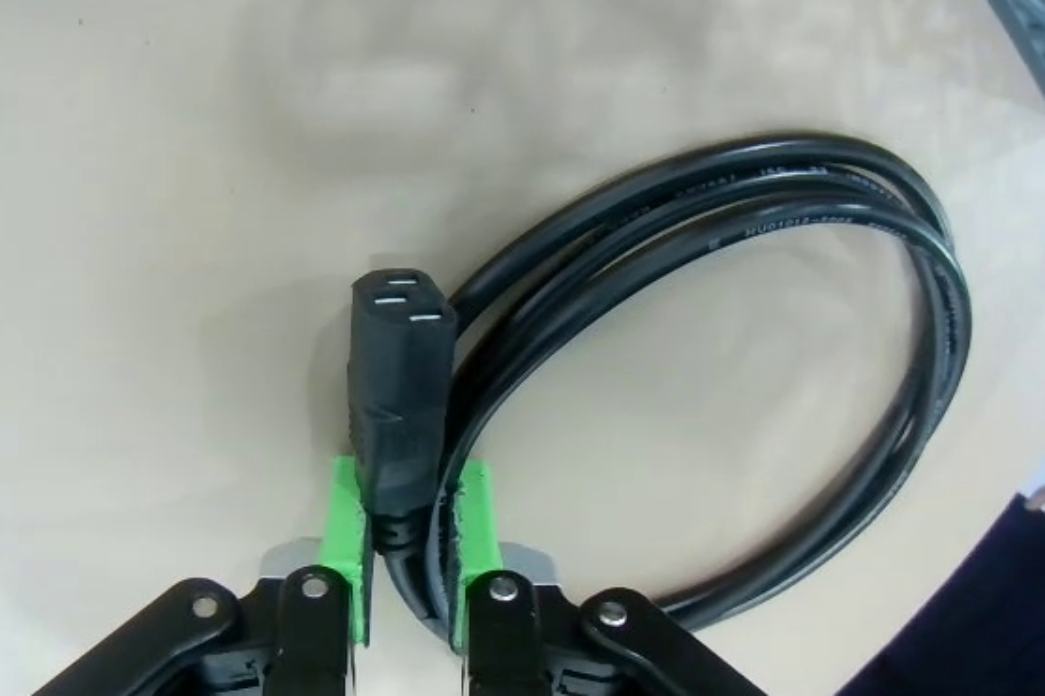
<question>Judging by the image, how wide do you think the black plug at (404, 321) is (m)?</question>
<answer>0.017 m.</answer>
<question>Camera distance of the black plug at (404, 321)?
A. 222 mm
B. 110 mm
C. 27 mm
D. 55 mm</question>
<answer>B</answer>
